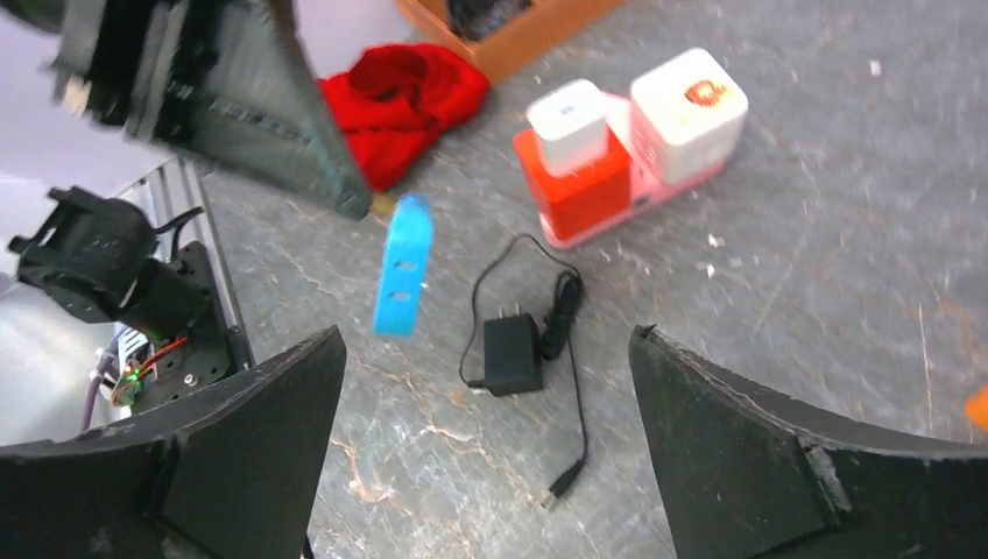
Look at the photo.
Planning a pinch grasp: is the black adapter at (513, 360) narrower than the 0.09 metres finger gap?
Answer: yes
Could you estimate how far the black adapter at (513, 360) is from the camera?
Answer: Approximately 33 centimetres.
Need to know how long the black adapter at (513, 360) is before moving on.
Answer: It's 5 centimetres long.
